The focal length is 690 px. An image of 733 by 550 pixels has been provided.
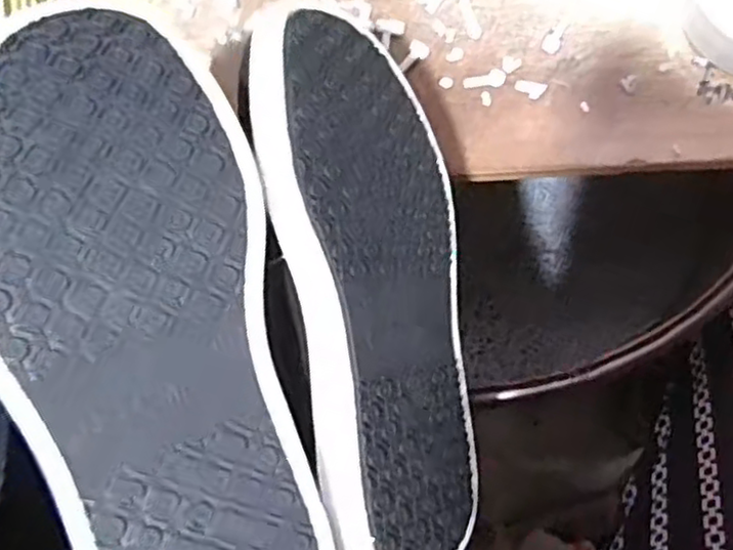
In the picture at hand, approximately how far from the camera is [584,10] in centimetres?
41.2

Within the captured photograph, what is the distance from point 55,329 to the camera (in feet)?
0.883

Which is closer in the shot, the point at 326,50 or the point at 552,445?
the point at 326,50

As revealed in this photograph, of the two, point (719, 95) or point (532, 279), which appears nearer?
point (719, 95)

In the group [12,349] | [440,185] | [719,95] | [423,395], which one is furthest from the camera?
[719,95]

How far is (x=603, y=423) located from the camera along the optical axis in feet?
2.913

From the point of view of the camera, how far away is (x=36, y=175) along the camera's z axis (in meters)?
0.271

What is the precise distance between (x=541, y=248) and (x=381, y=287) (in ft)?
1.937

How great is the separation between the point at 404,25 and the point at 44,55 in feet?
0.743

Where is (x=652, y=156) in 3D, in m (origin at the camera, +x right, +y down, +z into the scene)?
(0.174, -0.072, 0.393)

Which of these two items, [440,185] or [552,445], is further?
[552,445]

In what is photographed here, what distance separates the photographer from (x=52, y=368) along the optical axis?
269mm

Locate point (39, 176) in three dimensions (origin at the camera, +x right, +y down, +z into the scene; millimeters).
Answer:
(-108, -36, 271)

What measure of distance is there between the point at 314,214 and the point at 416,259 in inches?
2.25

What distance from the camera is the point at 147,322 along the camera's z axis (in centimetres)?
27.4

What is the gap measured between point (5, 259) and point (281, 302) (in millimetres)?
91

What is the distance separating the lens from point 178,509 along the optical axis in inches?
10.71

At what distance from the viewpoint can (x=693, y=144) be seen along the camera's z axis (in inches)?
15.23

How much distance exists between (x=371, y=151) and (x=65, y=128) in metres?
0.113

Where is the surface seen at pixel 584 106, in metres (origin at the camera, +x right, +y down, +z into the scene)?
(0.134, -0.105, 0.405)

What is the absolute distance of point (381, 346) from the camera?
0.301 m

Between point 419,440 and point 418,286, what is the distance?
6.6cm

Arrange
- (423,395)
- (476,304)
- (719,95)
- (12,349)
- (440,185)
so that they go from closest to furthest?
(12,349), (423,395), (440,185), (719,95), (476,304)
